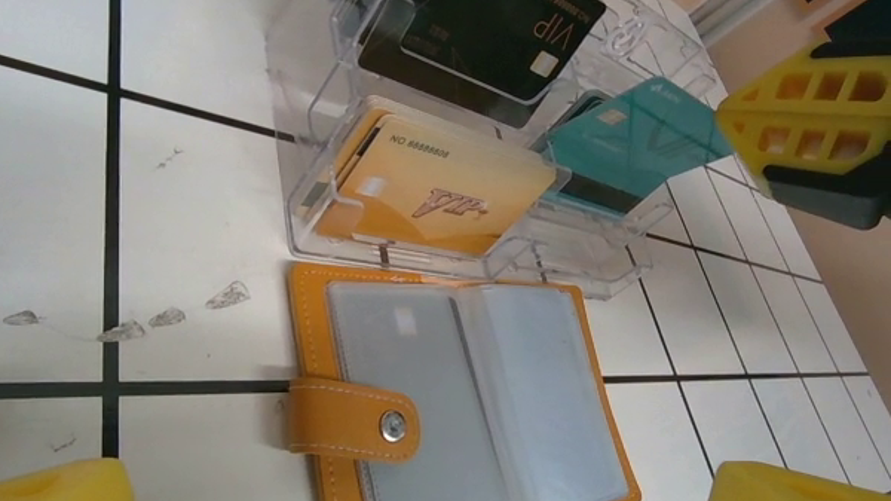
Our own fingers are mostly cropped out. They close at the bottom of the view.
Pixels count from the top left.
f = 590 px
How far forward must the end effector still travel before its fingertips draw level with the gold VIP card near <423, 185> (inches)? 5.4 in along the approach axis.
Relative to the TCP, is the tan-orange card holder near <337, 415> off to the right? No.
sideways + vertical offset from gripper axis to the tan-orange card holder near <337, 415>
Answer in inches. Shift 0.9 in left and 1.6 in down.
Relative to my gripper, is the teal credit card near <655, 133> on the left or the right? Confirmed: right.
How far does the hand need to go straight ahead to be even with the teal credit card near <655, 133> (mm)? Close to 190 mm.
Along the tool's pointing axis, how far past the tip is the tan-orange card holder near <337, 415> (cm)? 6.5 cm more.
